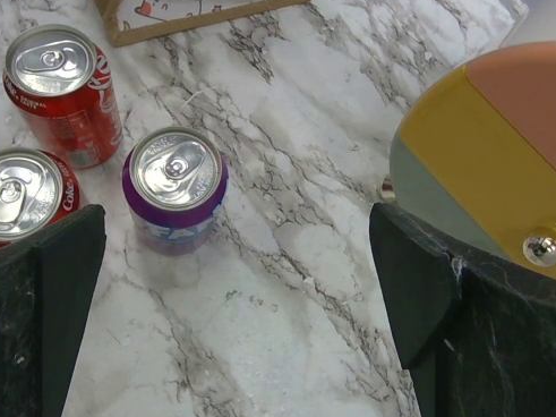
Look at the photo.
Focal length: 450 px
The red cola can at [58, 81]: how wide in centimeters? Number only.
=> 6.2
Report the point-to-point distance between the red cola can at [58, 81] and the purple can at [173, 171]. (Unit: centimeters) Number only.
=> 9.2
